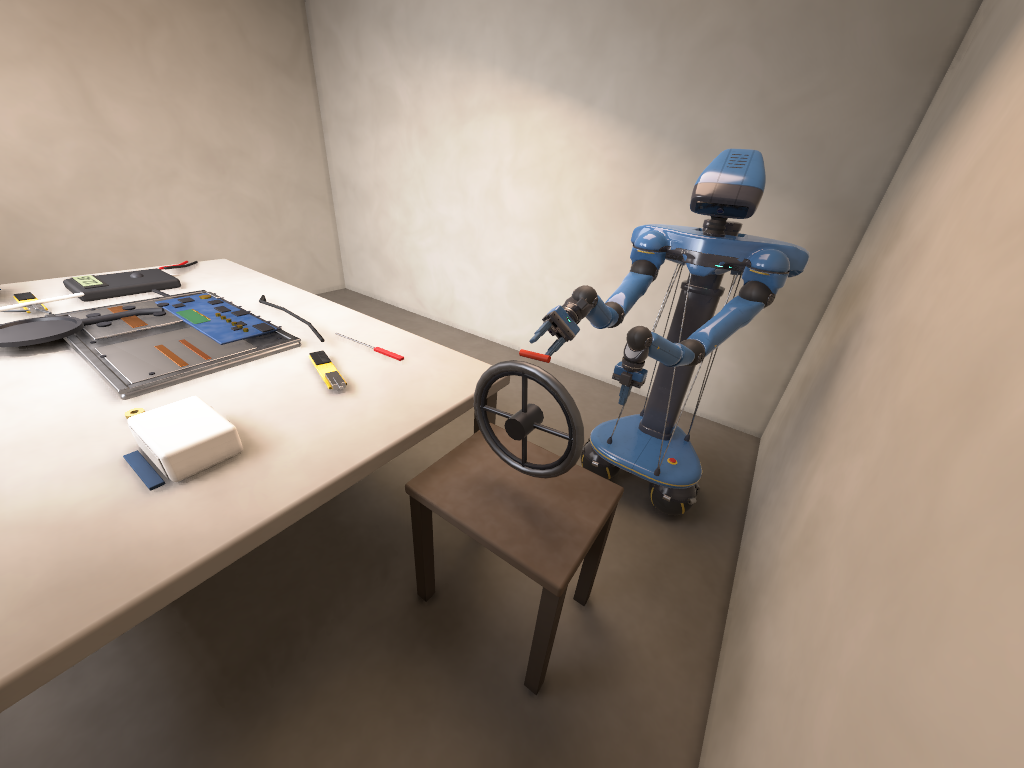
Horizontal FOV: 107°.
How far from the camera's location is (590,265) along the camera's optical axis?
282.2cm

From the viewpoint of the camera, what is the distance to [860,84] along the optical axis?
5.778 ft

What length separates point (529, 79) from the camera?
2.58 m

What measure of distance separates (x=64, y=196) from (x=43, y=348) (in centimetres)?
223.1

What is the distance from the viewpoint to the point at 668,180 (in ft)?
7.67

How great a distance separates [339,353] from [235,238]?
305.3cm

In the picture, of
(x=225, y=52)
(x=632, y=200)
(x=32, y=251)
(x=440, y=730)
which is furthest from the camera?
(x=225, y=52)

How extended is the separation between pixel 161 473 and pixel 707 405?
2.88 metres

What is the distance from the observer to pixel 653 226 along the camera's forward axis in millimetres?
1581

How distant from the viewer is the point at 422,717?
1.16 meters

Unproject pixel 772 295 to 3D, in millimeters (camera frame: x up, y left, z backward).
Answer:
(321, -945, -1379)

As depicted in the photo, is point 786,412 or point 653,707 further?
point 786,412

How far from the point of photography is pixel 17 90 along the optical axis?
239.5 centimetres

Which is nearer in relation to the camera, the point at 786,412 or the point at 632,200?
the point at 786,412

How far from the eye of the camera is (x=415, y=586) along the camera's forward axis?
59.66 inches

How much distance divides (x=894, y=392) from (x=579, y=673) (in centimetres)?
123.6

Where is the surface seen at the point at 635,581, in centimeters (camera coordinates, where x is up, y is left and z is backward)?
(-83.5, -52.2, -160.7)

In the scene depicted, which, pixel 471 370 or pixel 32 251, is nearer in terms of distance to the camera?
pixel 471 370

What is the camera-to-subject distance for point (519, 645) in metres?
1.36

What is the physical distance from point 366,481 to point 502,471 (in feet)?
3.42

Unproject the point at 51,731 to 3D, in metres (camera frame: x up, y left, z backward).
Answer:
(-0.981, 1.300, -1.073)

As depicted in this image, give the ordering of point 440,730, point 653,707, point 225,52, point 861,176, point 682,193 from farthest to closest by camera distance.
point 225,52, point 682,193, point 861,176, point 653,707, point 440,730

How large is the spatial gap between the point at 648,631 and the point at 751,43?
109.37 inches
